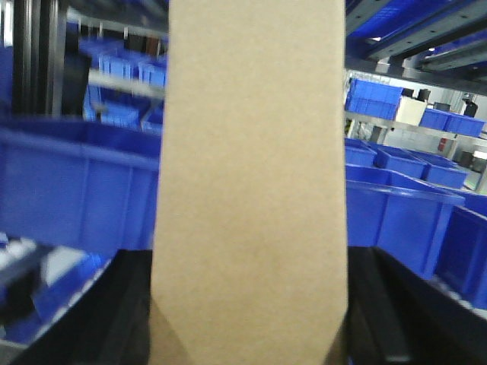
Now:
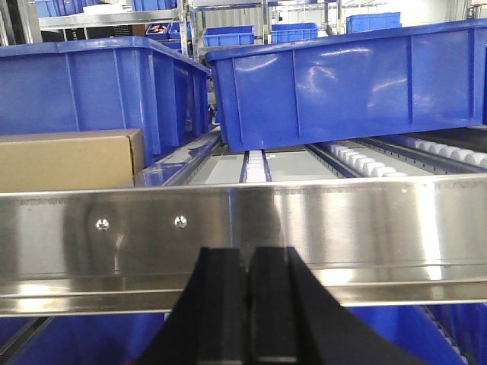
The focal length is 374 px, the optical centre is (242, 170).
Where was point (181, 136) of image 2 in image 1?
hidden
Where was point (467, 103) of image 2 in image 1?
[421, 258]
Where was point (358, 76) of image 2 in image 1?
hidden
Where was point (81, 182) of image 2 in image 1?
hidden
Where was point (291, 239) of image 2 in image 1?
out of view
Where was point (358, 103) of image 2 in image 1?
hidden
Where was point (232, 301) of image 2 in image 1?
on the gripper
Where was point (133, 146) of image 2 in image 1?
hidden
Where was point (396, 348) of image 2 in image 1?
on the gripper
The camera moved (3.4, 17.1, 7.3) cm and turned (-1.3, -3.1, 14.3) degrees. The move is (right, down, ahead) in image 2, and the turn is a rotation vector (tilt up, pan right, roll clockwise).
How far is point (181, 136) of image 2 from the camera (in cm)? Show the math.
Match in image 1: hidden, so can't triangulate
Estimated depth ≈ 68.0 cm
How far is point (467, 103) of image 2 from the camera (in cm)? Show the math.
Match in image 1: (421, 258)
Lens distortion: small
Without the rotation = (421, 258) rotated by (1.3, 3.1, -14.3) degrees = (461, 201)
Parallax in y = 201 − 103 = 98 px
Pixels from centre = 201 − 170 = 31 px
Depth = (focal length × move down − pixels from centre × move ahead) / parallax = (374 × 17.1 − 31 × 7.3) / 98 = (6395.4 − 226.3) / 98 = 6169.1 / 98 = 63.0 cm
